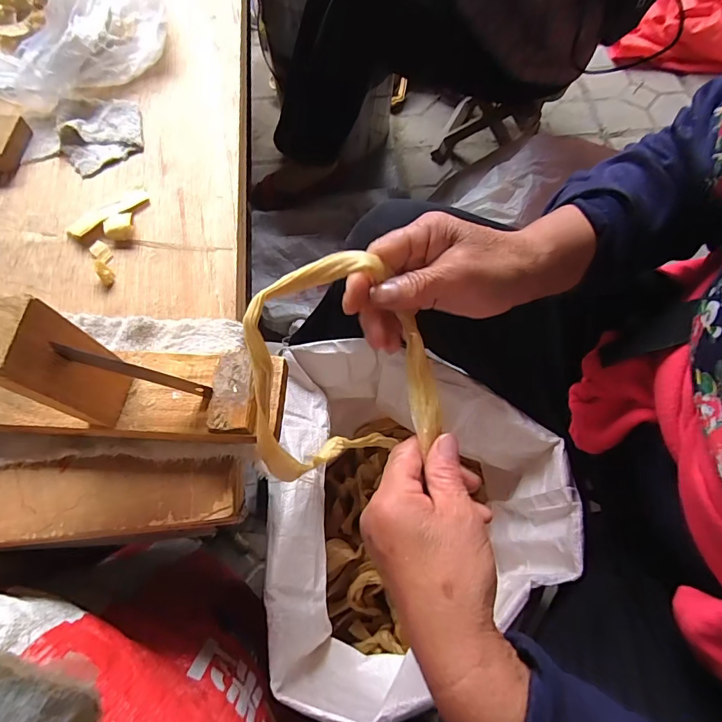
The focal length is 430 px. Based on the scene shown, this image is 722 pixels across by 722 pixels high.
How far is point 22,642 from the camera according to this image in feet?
0.773

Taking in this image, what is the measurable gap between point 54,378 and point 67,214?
254mm

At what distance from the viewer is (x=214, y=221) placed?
389 millimetres

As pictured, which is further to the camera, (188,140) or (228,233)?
(188,140)

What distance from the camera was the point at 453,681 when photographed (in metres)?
0.207

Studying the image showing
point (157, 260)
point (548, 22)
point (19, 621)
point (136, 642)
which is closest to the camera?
point (19, 621)

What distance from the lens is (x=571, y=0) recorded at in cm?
69.3

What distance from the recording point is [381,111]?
1019 mm

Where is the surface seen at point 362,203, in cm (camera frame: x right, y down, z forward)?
(0.1, -35.4, 96.3)

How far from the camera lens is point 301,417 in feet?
1.556

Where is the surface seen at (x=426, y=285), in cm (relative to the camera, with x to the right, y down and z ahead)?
(4.0, -4.7, 26.9)

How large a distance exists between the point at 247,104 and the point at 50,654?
523 millimetres

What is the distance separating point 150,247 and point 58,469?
0.196 metres

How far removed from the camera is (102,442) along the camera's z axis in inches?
11.62

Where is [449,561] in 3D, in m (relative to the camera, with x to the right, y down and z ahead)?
(0.044, 0.100, 0.223)

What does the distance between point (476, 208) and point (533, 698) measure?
2.120 feet

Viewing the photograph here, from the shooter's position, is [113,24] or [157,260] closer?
[157,260]

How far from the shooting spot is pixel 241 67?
1.615 ft

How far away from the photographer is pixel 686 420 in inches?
12.03

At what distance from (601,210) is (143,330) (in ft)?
1.139

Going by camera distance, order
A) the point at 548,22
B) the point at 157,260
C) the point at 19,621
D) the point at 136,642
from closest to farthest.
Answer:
the point at 19,621, the point at 136,642, the point at 157,260, the point at 548,22

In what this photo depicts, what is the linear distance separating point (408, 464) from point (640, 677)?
0.229 metres

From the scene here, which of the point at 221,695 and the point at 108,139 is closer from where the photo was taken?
the point at 221,695
